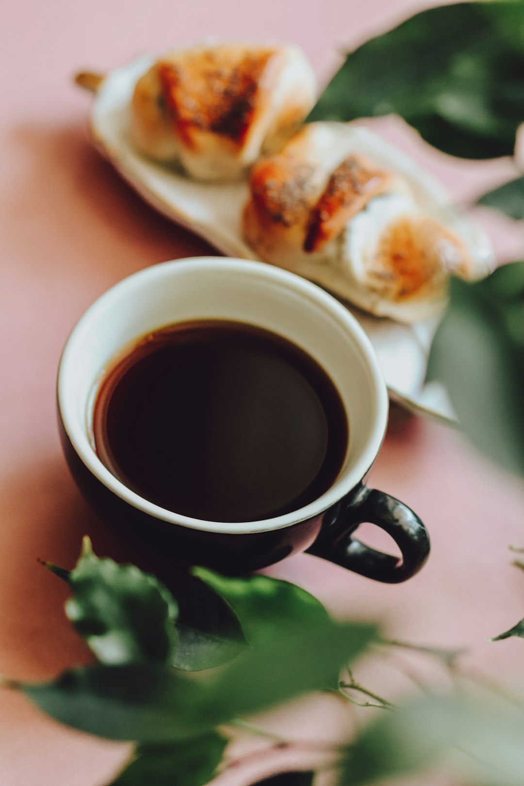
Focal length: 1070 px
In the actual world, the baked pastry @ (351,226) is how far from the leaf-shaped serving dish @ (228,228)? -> 0.053 m
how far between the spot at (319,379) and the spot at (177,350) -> 0.051 m
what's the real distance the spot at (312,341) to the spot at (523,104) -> 0.141 m
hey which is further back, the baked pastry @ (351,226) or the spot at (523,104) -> the baked pastry @ (351,226)
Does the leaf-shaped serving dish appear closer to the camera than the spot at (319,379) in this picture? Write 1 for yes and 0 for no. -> 0
